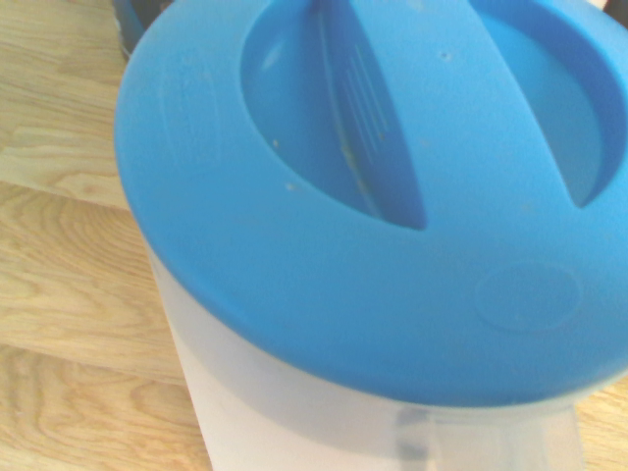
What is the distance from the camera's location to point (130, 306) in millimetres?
349

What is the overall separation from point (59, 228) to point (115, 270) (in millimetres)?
47

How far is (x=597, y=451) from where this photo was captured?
33.7 centimetres

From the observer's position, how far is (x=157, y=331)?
0.343m

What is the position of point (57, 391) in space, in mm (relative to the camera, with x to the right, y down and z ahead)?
(-137, 86, 320)

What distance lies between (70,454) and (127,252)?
118 millimetres

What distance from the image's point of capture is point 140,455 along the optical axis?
30.8cm

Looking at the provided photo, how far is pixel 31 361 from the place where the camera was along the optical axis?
327mm

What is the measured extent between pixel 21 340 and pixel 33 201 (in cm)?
9.2

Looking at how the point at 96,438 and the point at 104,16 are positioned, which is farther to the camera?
the point at 104,16

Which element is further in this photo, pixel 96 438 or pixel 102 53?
pixel 102 53

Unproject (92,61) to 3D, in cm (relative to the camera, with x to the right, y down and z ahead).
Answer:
(-16.4, -12.5, 44.3)

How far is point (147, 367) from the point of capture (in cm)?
33.2

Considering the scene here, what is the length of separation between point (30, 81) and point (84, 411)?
0.242 m

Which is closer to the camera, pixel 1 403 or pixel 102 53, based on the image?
pixel 1 403

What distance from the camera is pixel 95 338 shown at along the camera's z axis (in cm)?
33.7

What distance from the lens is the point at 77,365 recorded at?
328mm

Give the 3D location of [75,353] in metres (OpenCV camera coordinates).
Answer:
(-0.133, 0.068, 0.331)

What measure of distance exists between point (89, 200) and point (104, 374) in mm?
116

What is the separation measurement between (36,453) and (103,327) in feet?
0.236

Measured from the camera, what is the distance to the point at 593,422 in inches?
13.61
